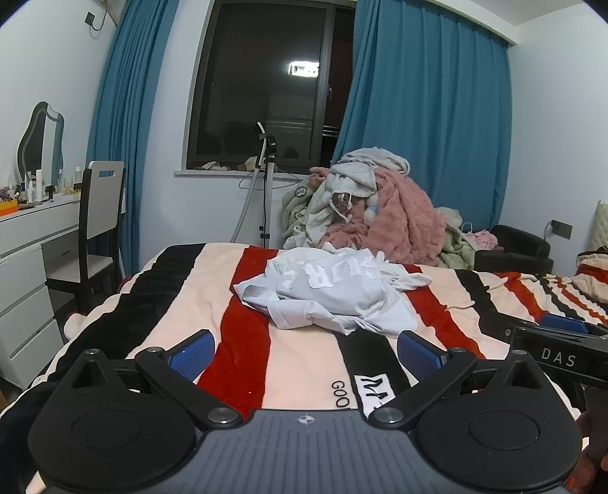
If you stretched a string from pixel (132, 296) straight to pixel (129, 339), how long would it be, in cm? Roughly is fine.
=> Close to 10 cm.
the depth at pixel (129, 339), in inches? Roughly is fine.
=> Roughly 13 in from the viewpoint.
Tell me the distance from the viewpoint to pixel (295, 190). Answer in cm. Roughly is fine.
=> About 157 cm from the camera.
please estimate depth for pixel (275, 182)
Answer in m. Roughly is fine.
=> I'd estimate 1.71 m.
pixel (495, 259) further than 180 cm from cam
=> No.
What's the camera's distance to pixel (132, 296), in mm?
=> 397 mm.
